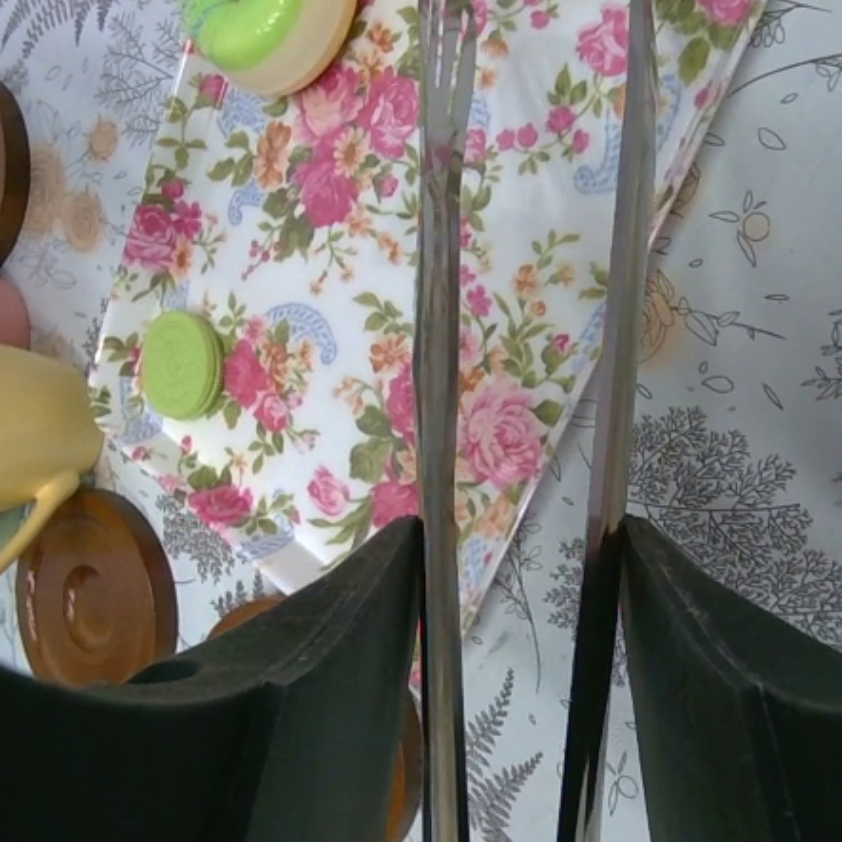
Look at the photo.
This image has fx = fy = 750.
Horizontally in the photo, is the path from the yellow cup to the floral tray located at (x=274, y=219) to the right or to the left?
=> right
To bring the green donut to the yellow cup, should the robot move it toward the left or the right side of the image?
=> left
